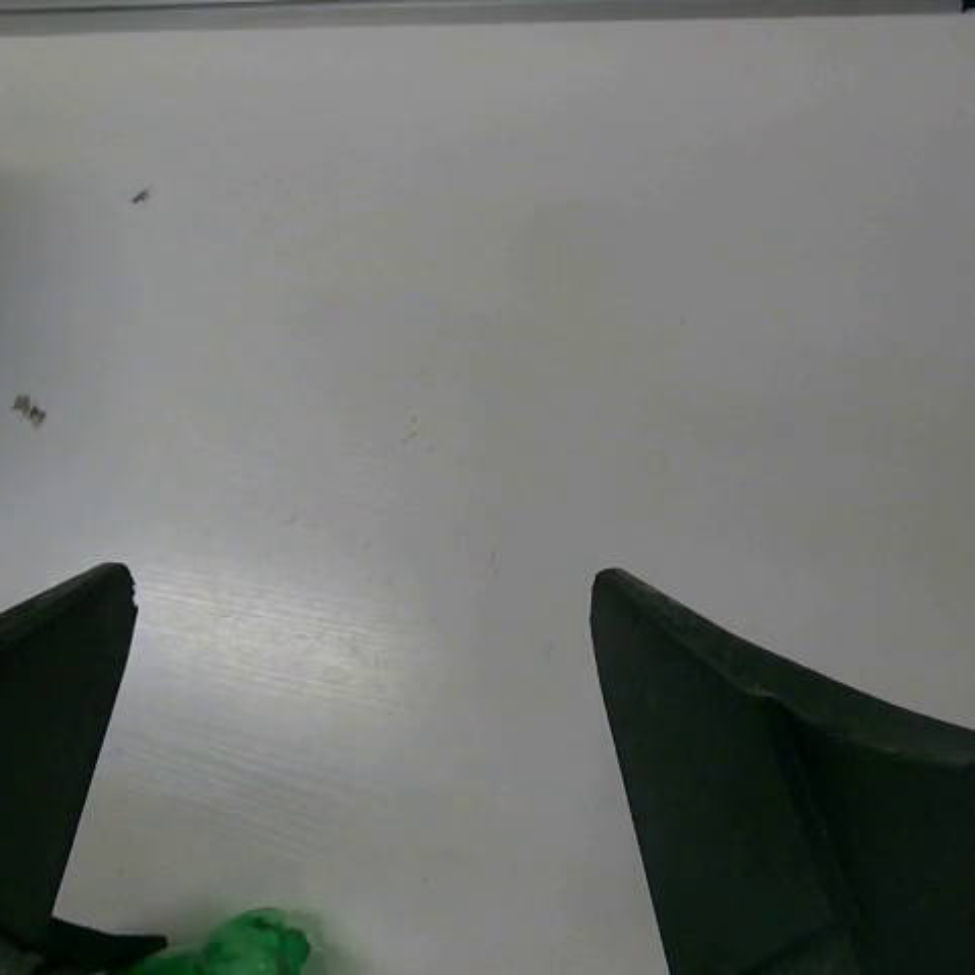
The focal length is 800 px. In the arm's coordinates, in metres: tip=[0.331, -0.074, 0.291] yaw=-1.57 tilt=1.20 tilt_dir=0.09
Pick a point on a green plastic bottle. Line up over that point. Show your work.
Green plastic bottle: at (256, 943)
Where the gripper would land: (499, 690)
Offset right in the image: about -0.115 m
Offset up in the image: about -0.118 m
Image right, in the arm's axes = (cos(yaw), sin(yaw)) = (cos(-1.57), sin(-1.57)) = (0.001, -1.000)
Image up, in the arm's axes = (-sin(yaw), cos(yaw)) = (1.000, 0.001)
Move = offset right * image right + offset up * image up = -0.115 * (0.001, -1.000) + (-0.118) * (1.000, 0.001) = (-0.118, 0.115) m
New position = tip + move = (0.331, -0.074) + (-0.118, 0.115) = (0.213, 0.041) m
Length of the move = sqrt((-0.118)^2 + 0.115^2) = 0.165 m
Lined up to begin with (within 0.02 m)? 0.165 >= 0.02, so no
